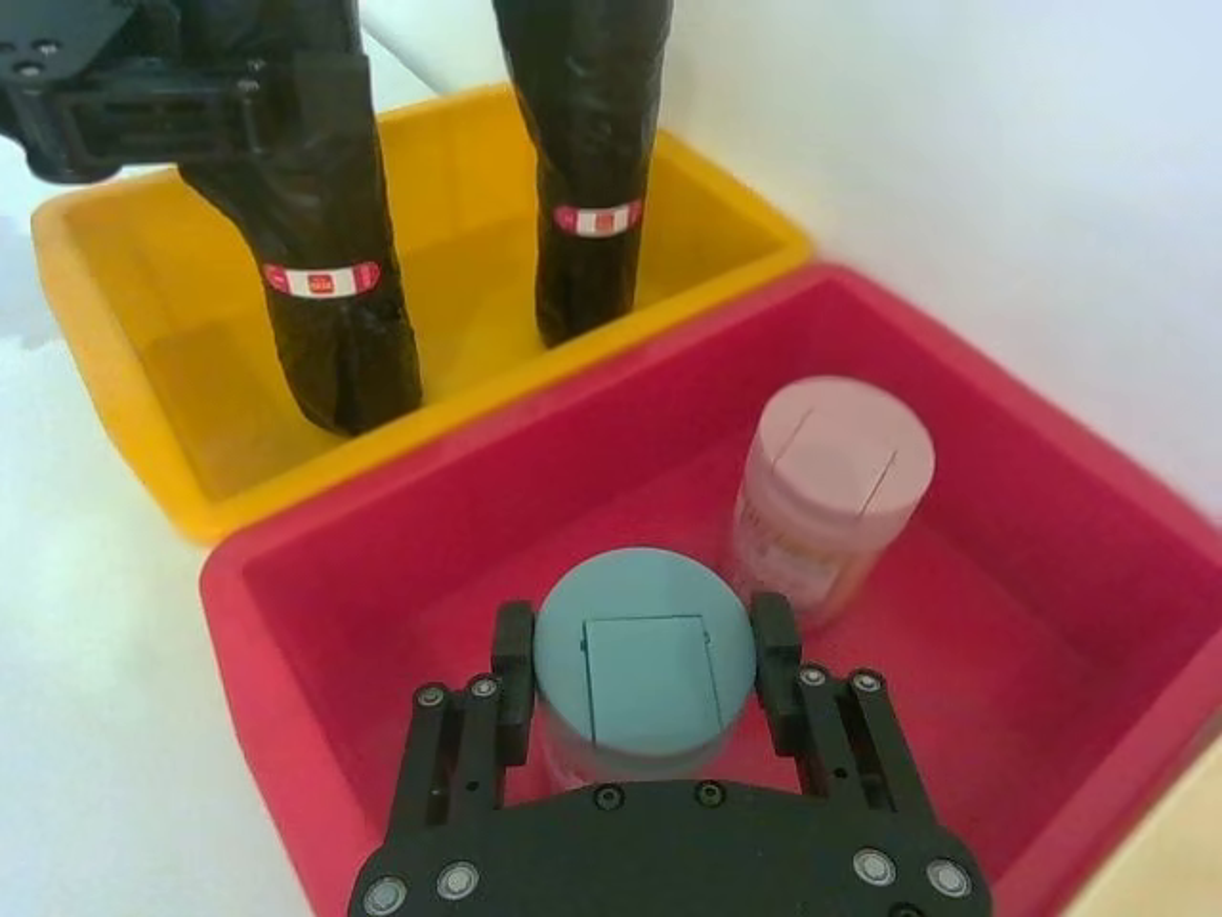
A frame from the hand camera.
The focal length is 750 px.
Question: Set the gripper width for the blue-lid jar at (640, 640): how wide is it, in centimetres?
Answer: Around 4.6 centimetres, I'd say.

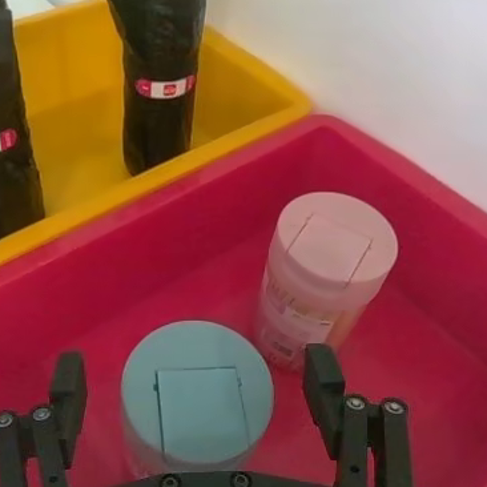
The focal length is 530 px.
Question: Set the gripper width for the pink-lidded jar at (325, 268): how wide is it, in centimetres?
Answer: Around 4.4 centimetres, I'd say.

